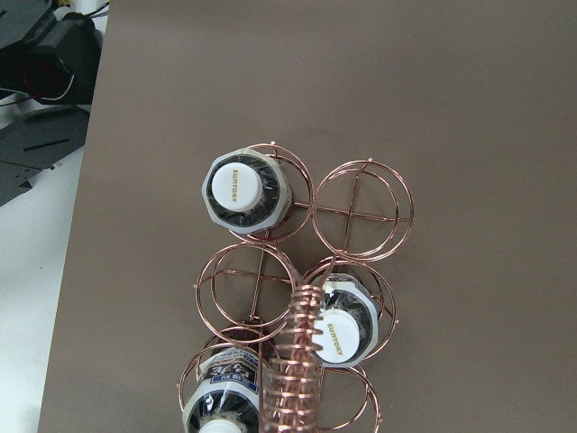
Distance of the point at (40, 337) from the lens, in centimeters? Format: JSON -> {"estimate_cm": 58.1}
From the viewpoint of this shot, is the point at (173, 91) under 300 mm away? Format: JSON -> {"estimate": false}
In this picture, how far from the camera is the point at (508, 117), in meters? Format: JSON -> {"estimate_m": 0.468}
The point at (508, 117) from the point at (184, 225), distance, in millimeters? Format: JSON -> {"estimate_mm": 383}
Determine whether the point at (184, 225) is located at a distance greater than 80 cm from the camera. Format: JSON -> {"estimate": false}
